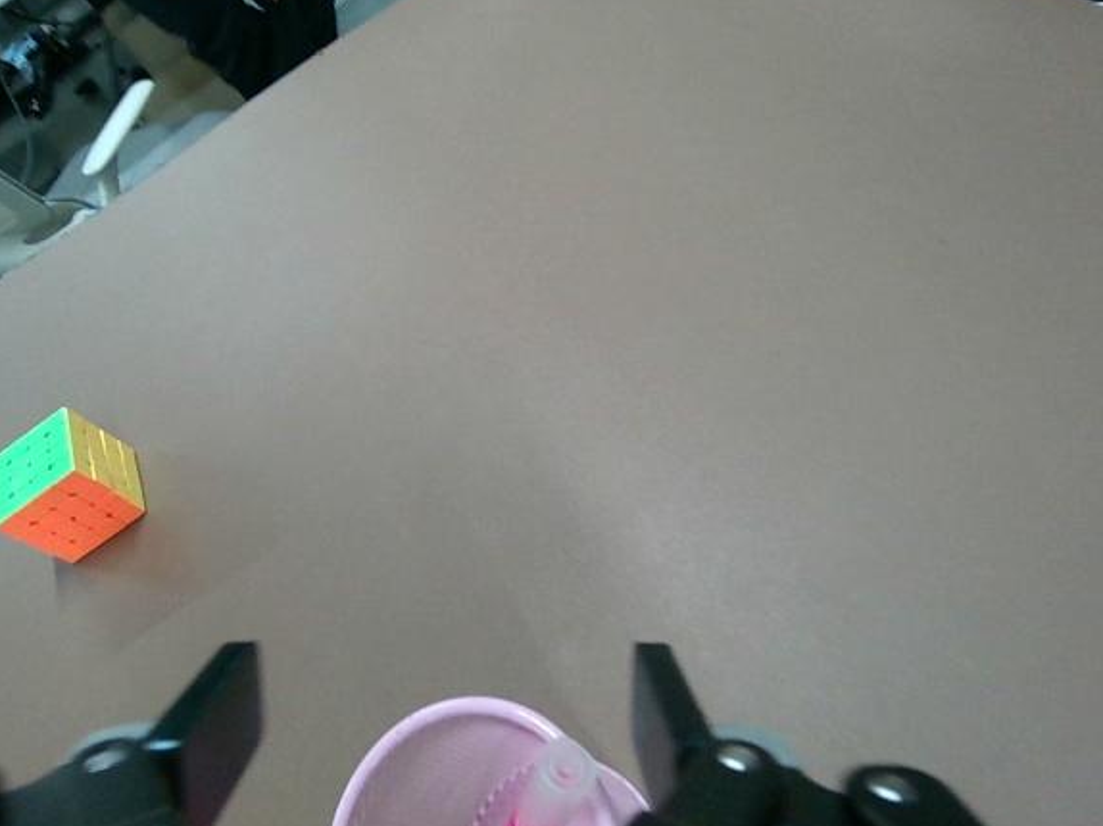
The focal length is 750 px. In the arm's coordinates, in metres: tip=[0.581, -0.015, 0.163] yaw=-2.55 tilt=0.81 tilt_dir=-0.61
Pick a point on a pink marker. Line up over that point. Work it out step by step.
Pink marker: at (558, 788)
Spot straight below the gripper: (533, 757)
Gap right in the image ~ 0.006 m
Gap up in the image ~ -0.008 m
Image right, in the arm's axes = (cos(yaw), sin(yaw)) = (cos(-2.55), sin(-2.55)) = (-0.830, -0.558)
Image up, in the arm's axes = (-sin(yaw), cos(yaw)) = (0.558, -0.830)
Move = gap right * image right + gap up * image up = 0.006 * (-0.830, -0.558) + (-0.008) * (0.558, -0.830) = (-0.009, 0.003) m
Goal = tip + move = (0.581, -0.015) + (-0.009, 0.003) = (0.572, -0.012) m
Length of the move = sqrt((-0.009)**2 + 0.003**2) = 0.009 m
Lined up already (within 0.02 m)? 0.009 < 0.02, so yes
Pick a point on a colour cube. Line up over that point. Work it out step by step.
Colour cube: at (68, 486)
Spot straight below the gripper: (533, 757)
Gap right in the image ~ -0.296 m
Gap up in the image ~ 0.184 m
Image right, in the arm's axes = (cos(yaw), sin(yaw)) = (cos(-2.55), sin(-2.55)) = (-0.830, -0.558)
Image up, in the arm's axes = (-sin(yaw), cos(yaw)) = (0.558, -0.830)
Move = gap right * image right + gap up * image up = -0.296 * (-0.830, -0.558) + 0.184 * (0.558, -0.830) = (0.348, 0.012) m
Goal = tip + move = (0.581, -0.015) + (0.348, 0.012) = (0.929, -0.003) m
Length of the move = sqrt(0.348**2 + 0.012**2) = 0.348 m
Lined up already (within 0.02 m)? 0.348 >= 0.02, so no
